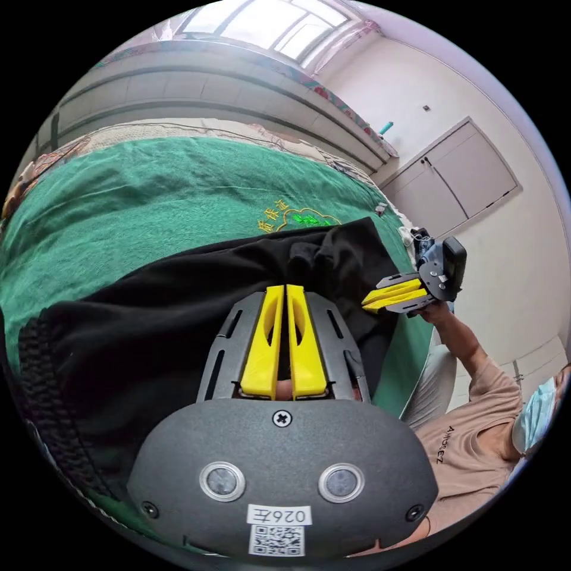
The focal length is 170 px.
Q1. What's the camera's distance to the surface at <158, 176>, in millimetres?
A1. 189 millimetres.

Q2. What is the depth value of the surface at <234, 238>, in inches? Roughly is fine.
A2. 9 inches.

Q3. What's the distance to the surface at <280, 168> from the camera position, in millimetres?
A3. 355 millimetres.

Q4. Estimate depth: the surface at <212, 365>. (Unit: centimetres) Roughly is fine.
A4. 7 centimetres.

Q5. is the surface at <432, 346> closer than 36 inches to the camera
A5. Yes.

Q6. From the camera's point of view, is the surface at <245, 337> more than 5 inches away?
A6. No.

